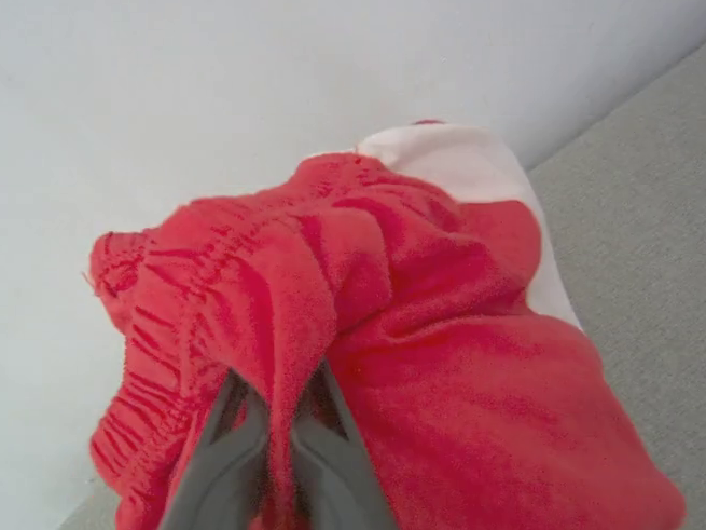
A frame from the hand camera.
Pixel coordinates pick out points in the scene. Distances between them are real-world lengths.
Going straight from pixel (x=25, y=260) to pixel (x=444, y=38) covers 340 millimetres.
Along the camera's viewing axis, pixel (x=655, y=12) is 494 millimetres out.
Of pixel (x=154, y=112) and pixel (x=667, y=95), the one with the larger depth is pixel (x=667, y=95).
From the viewpoint of this photo, pixel (x=238, y=38) is 330 millimetres away.
The distance from pixel (x=154, y=112) to pixel (x=238, y=38) is 69 millimetres.
Seen from the camera, pixel (x=25, y=260) lies at a depth of 351 millimetres.
